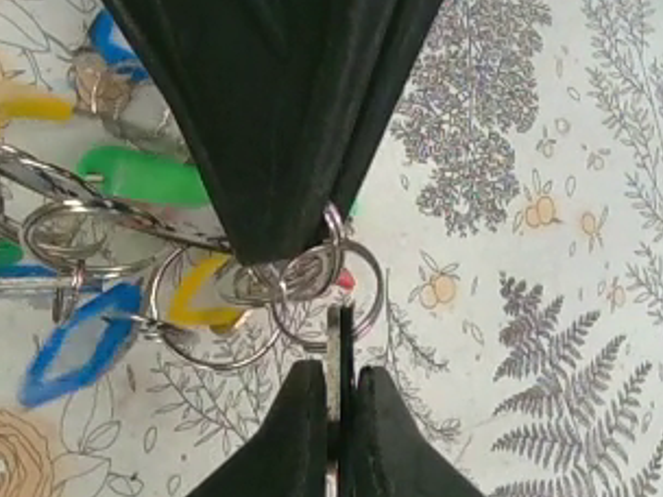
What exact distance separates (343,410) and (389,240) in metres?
0.180

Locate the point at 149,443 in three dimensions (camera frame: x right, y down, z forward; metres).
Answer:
(-0.053, 0.057, 0.248)

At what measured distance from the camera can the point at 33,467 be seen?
0.231 meters

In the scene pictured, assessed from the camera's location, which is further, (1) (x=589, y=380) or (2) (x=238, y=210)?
(1) (x=589, y=380)

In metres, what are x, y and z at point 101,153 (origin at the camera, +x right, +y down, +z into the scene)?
(-0.065, -0.027, 0.245)

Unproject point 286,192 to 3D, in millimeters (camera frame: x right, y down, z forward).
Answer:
(-6, -8, 125)

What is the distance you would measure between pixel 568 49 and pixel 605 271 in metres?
0.092

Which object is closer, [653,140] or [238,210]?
[238,210]

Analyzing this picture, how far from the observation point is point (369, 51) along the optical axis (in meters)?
0.116

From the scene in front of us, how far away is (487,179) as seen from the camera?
0.321 metres

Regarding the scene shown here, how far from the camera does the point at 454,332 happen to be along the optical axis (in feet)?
1.005

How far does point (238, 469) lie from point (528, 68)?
0.900ft

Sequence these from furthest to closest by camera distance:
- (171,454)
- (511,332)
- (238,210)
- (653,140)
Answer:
1. (653,140)
2. (511,332)
3. (171,454)
4. (238,210)

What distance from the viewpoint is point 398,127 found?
0.990 ft

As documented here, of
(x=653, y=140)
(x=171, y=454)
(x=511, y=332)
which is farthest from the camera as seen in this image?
(x=653, y=140)

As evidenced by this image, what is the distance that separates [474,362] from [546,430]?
0.143 feet

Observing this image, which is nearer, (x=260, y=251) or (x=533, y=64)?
(x=260, y=251)

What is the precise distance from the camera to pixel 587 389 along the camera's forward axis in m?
0.337

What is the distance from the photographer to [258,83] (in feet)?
0.395

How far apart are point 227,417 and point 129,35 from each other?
0.157 meters

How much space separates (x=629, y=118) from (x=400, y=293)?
14.2cm

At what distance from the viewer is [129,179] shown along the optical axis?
0.238 metres

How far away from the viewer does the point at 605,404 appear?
340mm
